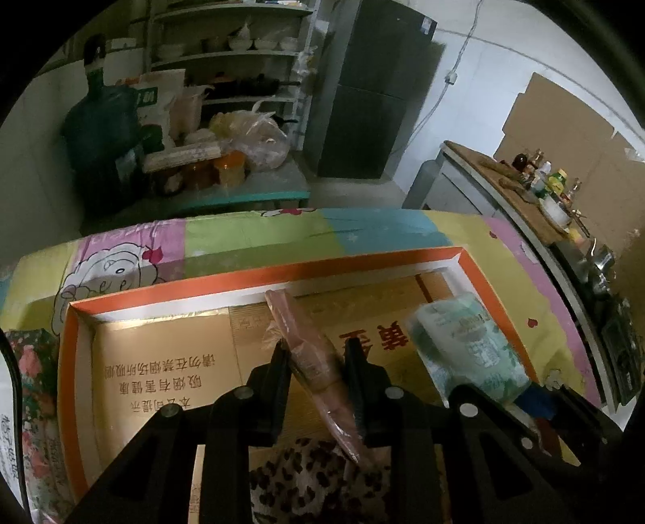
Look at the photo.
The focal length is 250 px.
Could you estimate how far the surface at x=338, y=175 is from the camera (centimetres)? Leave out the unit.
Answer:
178.8
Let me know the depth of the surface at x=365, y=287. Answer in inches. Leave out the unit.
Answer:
7.0
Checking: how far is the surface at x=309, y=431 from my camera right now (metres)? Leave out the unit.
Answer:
0.113
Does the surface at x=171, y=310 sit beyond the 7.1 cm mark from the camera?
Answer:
yes
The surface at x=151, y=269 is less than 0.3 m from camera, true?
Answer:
yes
